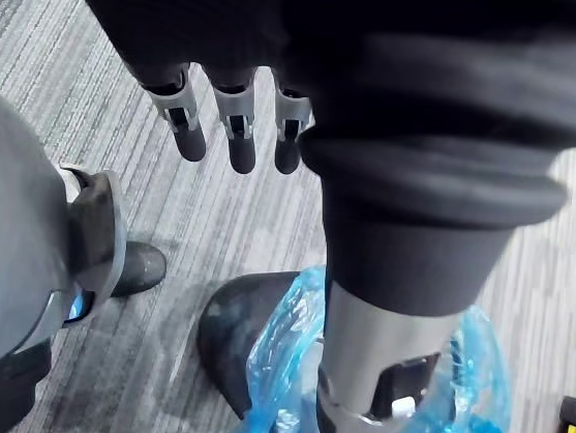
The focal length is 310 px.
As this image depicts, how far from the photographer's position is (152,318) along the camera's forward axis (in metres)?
0.426

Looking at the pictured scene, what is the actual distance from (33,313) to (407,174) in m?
0.153

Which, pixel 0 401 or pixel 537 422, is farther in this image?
pixel 537 422

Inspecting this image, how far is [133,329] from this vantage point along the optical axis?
0.418m

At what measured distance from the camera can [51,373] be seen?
38.4 cm

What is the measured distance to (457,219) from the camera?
0.058m

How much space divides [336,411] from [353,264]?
0.057m

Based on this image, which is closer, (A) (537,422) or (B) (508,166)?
(B) (508,166)

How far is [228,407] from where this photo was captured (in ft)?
1.519

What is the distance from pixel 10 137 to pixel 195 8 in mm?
104

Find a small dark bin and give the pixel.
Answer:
[226, 340]

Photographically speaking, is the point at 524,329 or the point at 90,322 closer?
the point at 90,322

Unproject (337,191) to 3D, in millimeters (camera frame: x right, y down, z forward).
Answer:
(11, -5, 66)

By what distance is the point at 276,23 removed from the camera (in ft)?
0.201

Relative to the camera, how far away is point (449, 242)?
0.204 feet

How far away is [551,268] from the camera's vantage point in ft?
2.817

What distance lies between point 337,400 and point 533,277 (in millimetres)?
976

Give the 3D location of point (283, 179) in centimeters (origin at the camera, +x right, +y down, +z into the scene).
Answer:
(-0.7, -6.1, 51.4)
